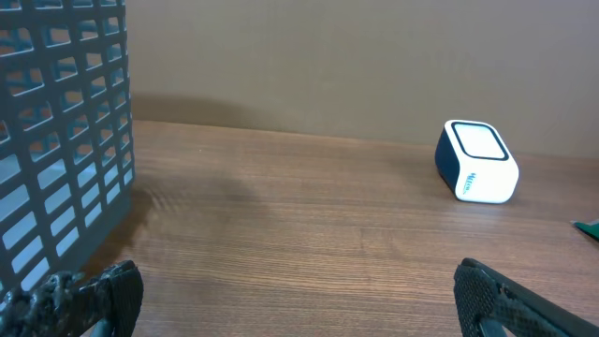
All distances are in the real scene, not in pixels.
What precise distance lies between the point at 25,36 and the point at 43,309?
0.671 ft

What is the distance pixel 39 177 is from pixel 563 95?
0.79m

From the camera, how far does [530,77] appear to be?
0.56 metres

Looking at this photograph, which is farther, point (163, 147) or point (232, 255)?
point (163, 147)

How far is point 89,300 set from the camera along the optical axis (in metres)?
0.07

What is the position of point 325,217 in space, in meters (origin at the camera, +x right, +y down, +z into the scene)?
(0.032, 0.062, 0.394)

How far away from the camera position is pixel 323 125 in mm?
621

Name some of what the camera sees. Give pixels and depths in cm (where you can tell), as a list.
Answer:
- grey mesh basket (56, 140)
- white barcode scanner (477, 161): 43.8 cm

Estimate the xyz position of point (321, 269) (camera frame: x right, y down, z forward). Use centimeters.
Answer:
(2.2, 10.5, 31.9)

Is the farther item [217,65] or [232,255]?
[217,65]

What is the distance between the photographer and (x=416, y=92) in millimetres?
581

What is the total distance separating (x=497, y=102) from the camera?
23.06 inches

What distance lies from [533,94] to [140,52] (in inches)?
29.41

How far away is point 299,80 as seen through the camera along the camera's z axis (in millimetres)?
576

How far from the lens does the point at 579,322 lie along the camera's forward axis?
0.192 feet

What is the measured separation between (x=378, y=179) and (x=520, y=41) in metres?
0.36

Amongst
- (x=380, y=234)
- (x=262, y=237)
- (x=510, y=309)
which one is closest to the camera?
(x=510, y=309)

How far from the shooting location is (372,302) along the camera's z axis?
28.9 centimetres
